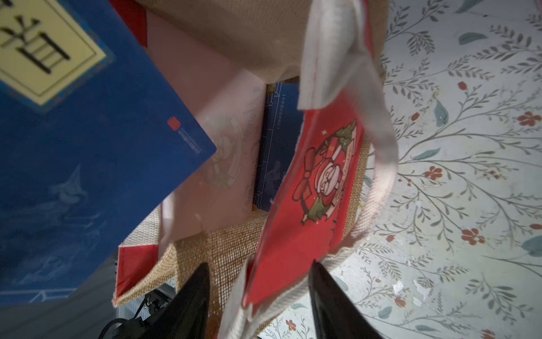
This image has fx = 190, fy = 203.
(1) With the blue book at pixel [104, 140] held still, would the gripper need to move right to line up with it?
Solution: no
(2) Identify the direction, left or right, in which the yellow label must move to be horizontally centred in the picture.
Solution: right
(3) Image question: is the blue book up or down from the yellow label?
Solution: down
